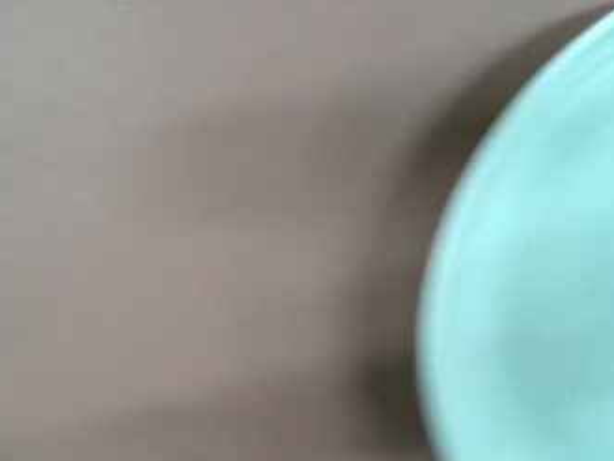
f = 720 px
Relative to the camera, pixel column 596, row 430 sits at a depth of 0.228 meters.
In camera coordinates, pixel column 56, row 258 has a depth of 0.205 meters.
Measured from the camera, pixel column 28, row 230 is 0.203 meters away.
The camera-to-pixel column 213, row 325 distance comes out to 0.213 meters.
